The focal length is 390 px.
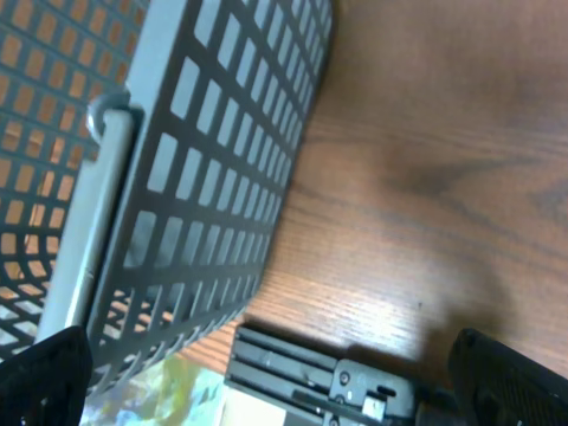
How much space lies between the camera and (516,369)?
73 millimetres

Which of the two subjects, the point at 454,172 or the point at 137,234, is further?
the point at 454,172

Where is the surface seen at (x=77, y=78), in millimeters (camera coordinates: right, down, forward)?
(-187, -121, 337)

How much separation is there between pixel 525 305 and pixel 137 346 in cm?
30.3

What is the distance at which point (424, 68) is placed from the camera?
373mm

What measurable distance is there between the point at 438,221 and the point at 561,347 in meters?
0.133

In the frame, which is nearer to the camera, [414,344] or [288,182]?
[414,344]

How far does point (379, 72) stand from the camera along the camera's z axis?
38.7cm

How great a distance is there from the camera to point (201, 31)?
148 millimetres

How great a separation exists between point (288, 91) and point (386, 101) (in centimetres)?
13.3

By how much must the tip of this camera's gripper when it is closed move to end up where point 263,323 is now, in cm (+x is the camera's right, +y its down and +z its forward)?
(-1.6, 7.8, 29.4)

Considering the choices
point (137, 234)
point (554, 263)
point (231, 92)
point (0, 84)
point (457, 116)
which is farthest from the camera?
point (457, 116)

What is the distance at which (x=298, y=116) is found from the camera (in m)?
0.346

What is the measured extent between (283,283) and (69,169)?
23.4 centimetres

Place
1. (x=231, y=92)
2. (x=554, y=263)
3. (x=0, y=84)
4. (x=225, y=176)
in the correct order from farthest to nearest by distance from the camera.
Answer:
(x=554, y=263) → (x=0, y=84) → (x=225, y=176) → (x=231, y=92)

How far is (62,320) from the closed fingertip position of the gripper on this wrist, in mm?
69

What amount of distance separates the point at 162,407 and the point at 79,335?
358 millimetres

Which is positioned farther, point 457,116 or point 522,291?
point 457,116

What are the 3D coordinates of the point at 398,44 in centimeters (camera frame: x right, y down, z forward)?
(11.2, -16.7, 38.5)

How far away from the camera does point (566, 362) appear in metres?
0.306

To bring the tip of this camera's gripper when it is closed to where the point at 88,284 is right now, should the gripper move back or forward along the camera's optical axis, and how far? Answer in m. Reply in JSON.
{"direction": "forward", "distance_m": 0.024}

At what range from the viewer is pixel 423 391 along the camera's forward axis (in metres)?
0.322

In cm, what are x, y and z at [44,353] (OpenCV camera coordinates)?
(-5.2, 3.0, 8.0)

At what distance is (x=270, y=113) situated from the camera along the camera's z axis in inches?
10.41

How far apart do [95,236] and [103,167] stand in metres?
0.022

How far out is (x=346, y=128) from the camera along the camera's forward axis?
38.9cm

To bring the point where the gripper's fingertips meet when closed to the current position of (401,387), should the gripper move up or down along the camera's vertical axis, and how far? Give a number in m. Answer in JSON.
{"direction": "down", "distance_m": 0.107}
